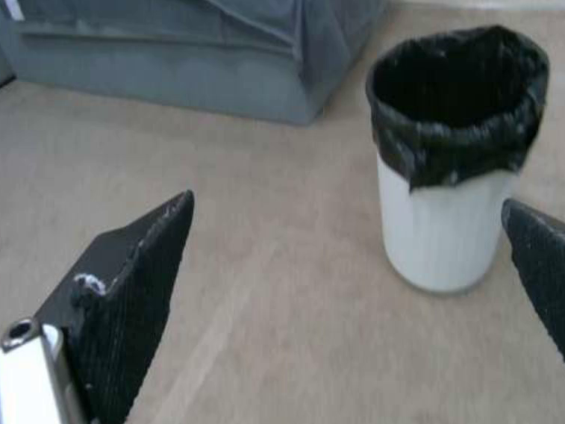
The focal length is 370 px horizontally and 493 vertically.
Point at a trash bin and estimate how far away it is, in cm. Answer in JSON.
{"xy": [458, 96], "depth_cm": 63.6}
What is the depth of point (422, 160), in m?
0.473
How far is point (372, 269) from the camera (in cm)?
67.1
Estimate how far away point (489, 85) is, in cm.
59.9
